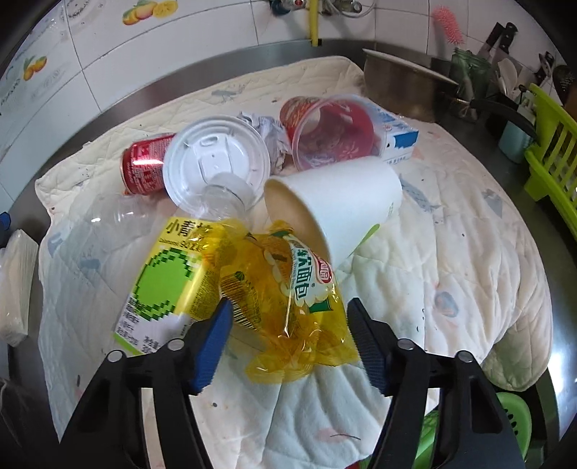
[request] Which one is closer up, pixel 319,218 or the red tub at pixel 332,131? Reply in plain English.
[reply] Between pixel 319,218 and the red tub at pixel 332,131, the lens is nearest to pixel 319,218.
[request] In this picture, how far from the camera is the crumpled paper at pixel 268,130? (in millimeters) Reply in plain English.
[reply] The crumpled paper at pixel 268,130 is at a depth of 187 millimeters.
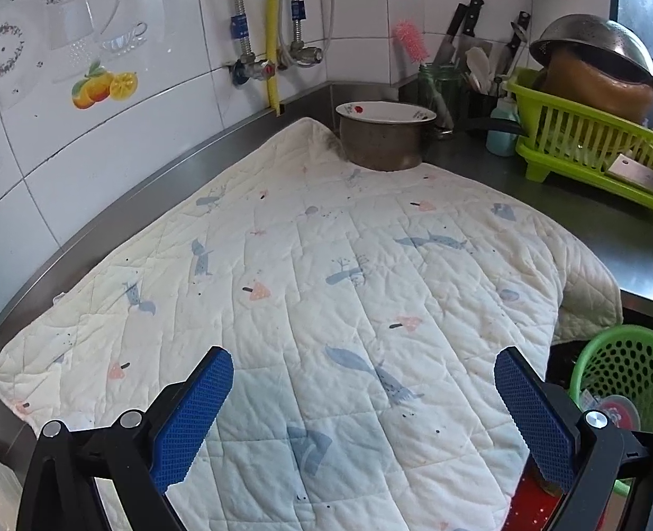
[request] Which one is closer up, the white quilted cloth at pixel 308,287 or pixel 256,442? Reply in plain English.
[reply] Between the white quilted cloth at pixel 308,287 and pixel 256,442, the lens is nearest to pixel 256,442.
[request] In this picture, how far from the camera is the lime dish rack at pixel 610,149? (in millimeters) Reply in plain English.
[reply] The lime dish rack at pixel 610,149 is at a depth of 366 millimeters.
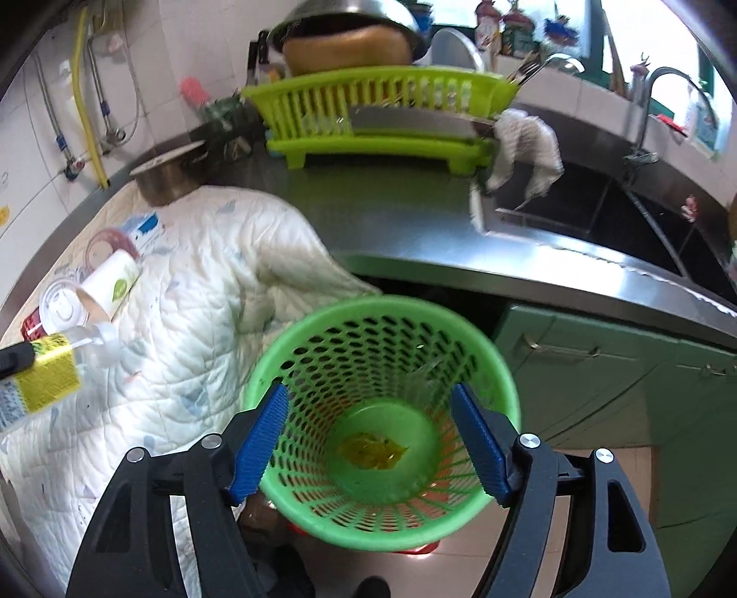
[request] Which one is closer up, pixel 200,307 or the basket at pixel 383,414? Reply in plain English.
[reply] Between pixel 200,307 and the basket at pixel 383,414, the lens is nearest to pixel 200,307.
[request] In this picture, how far from the camera is the yellow wrapper at pixel 371,452? (in millimeters) Reply in plain English.
[reply] The yellow wrapper at pixel 371,452 is at a depth of 423 millimeters.
